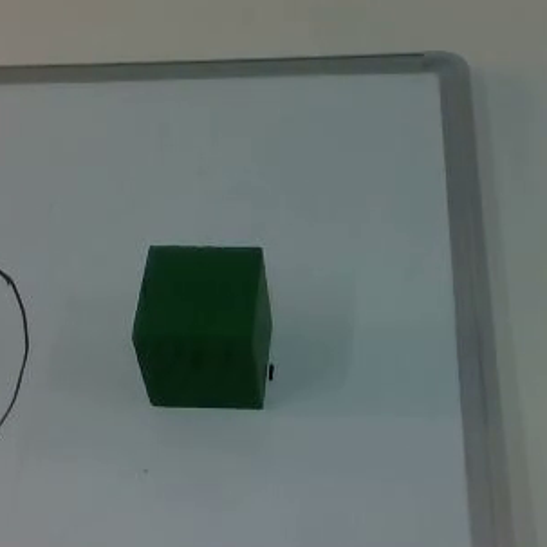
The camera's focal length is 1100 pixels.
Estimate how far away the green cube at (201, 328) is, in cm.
46.5
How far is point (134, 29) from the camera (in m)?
0.658
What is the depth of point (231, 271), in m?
0.449
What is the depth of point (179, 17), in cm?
66.3
